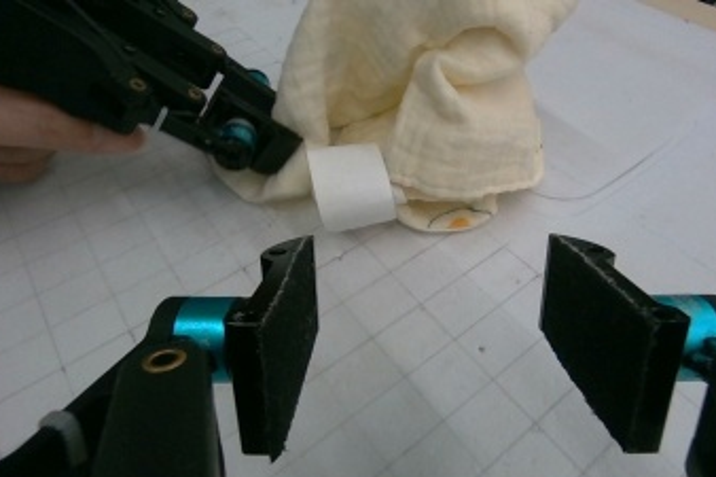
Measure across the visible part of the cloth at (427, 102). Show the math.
True span ≈ 10.6 cm
Edge pixels: (282, 78), (537, 121)
Apparent span = √((537 - 282)² + (121 - 78)²) = 259 px
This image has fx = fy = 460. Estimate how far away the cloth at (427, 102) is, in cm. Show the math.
Depth = focal length × true span / apparent span = 460 × 10.6 / 259 = 18.8 cm
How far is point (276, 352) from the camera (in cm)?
7.6
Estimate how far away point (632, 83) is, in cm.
28.0
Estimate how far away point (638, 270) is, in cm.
19.1
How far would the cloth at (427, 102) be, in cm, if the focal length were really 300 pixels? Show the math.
Depth = focal length × true span / apparent span = 300 × 10.6 / 259 = 12.3 cm
